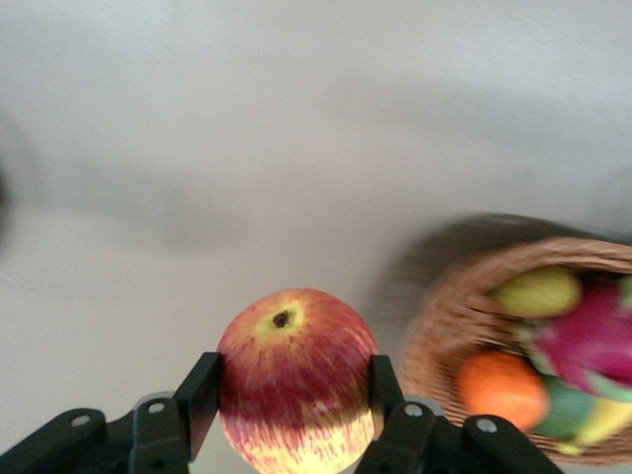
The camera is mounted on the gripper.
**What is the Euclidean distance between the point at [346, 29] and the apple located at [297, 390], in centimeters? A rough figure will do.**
Roughly 26 cm.

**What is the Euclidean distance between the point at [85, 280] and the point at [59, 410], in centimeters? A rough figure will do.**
Roughly 19 cm.

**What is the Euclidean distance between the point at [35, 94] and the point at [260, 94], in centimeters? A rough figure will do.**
Roughly 18 cm.

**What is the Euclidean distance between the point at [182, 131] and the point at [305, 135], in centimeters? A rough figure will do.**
Roughly 10 cm.

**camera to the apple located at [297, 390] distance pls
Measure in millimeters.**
About 127 mm from the camera.

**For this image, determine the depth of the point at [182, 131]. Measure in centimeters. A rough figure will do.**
Approximately 31 cm.

